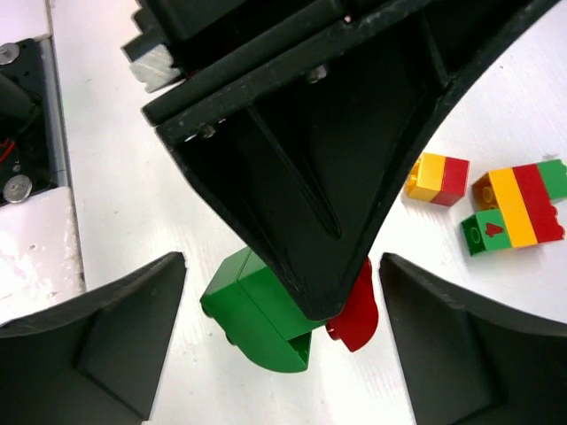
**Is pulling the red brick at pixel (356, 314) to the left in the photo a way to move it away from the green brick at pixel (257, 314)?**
No

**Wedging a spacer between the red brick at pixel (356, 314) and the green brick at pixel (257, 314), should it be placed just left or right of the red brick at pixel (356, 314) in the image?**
Left

